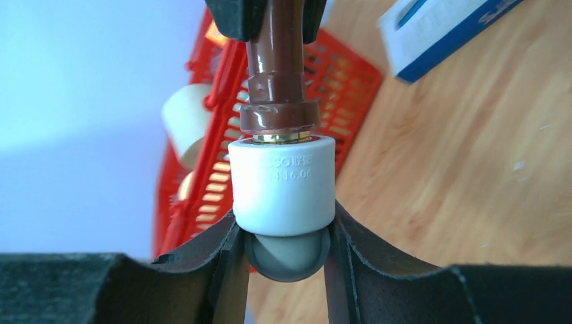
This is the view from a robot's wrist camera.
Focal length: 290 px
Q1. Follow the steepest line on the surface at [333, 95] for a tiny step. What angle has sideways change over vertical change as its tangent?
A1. 6 deg

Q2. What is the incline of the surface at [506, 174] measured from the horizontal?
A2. 0 deg

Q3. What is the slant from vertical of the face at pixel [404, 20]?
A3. 88 deg

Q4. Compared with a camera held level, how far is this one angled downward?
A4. 28 deg

